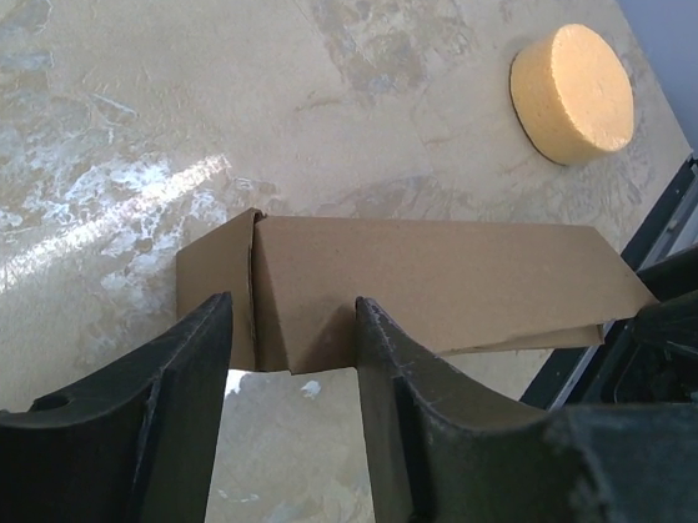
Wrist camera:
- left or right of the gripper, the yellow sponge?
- right
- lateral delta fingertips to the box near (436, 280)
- right: 5.0 cm
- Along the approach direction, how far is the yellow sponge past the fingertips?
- approximately 23.1 cm
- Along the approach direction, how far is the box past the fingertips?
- approximately 2.0 cm
